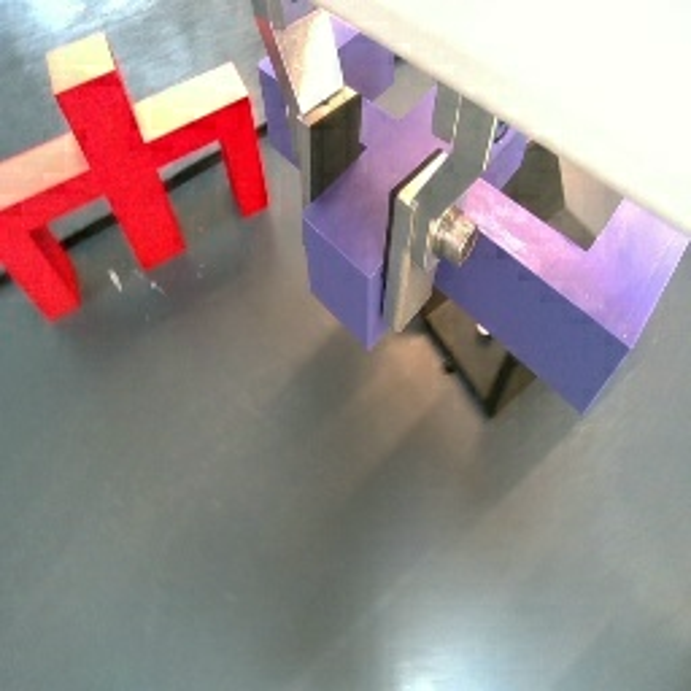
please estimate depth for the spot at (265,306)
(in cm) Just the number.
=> 26.9
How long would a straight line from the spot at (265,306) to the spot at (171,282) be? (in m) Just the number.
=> 0.067
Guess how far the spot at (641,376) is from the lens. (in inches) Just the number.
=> 9.4
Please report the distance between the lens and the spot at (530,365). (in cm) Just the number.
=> 15.3
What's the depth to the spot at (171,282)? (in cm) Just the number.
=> 28.0
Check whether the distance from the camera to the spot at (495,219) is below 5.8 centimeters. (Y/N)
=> N
